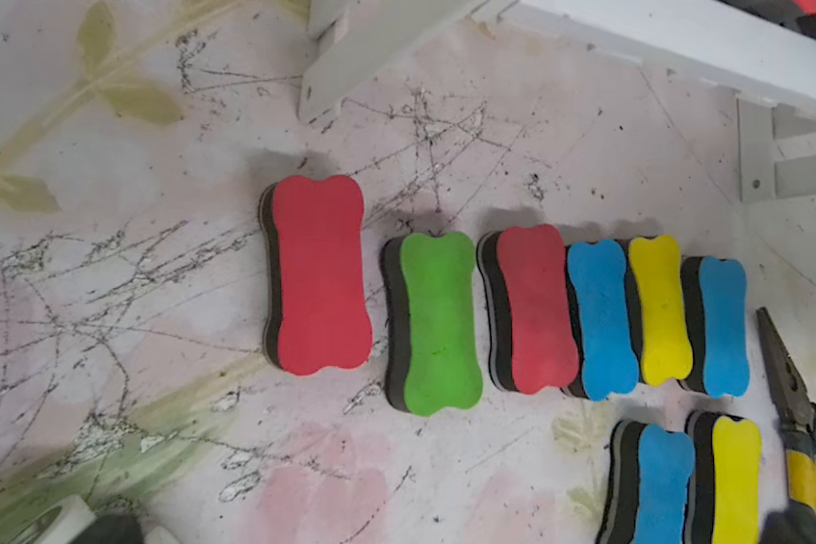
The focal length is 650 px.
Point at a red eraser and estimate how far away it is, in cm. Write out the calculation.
Position in the image: (319, 331)
Endpoints: (271, 276), (362, 275)
Size in pixels = sqrt((362 - 271)^2 + (276 - 275)^2) = 91 px
Real size: about 3.5 cm
Depth = focal length * real size / size in pixels = 650 * 3.5 / 91 = 25.0 cm
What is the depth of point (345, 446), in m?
0.267
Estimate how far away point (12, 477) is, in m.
0.212
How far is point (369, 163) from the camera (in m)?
0.289
